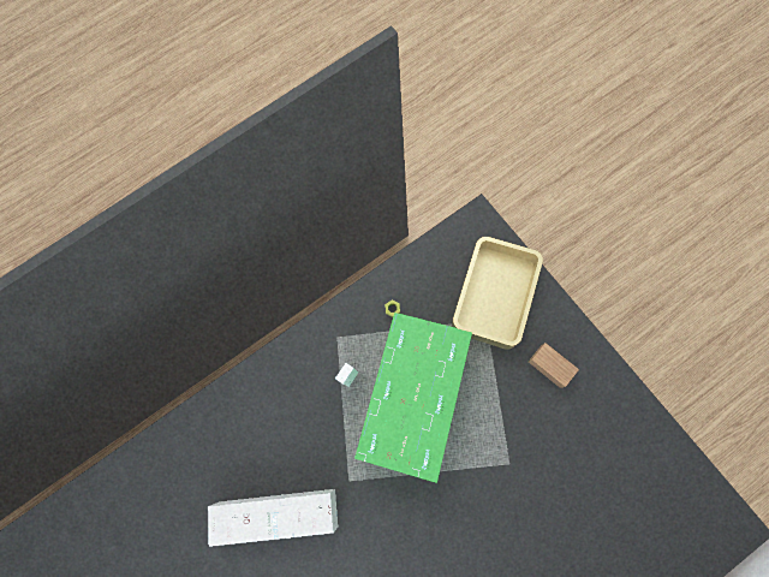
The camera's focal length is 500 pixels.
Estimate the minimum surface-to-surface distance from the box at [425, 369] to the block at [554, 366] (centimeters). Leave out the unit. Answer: 11.0
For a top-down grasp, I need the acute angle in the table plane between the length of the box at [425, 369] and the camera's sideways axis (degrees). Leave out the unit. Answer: 75
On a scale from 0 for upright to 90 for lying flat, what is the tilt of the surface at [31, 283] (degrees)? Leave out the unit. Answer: 0
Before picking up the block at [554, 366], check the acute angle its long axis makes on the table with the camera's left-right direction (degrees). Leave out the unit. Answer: 41
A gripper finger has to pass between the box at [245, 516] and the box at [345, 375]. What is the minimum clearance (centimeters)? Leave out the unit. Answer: 16.9
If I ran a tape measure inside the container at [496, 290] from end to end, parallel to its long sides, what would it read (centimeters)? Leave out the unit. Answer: 16.0
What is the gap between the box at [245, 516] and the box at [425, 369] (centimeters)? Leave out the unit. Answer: 7.1
